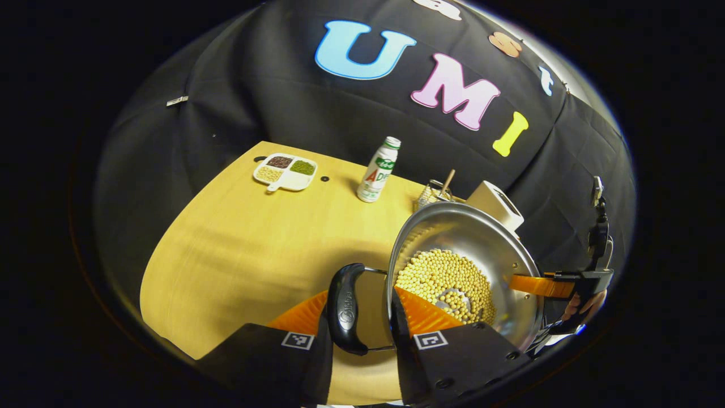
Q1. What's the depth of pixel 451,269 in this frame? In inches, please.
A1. 9.4

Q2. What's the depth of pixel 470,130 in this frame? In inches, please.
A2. 25.3

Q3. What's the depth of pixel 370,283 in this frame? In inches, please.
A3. 12.1

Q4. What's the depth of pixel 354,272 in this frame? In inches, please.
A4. 5.0

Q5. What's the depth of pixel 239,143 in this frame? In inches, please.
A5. 22.2

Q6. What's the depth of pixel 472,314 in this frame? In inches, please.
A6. 7.3

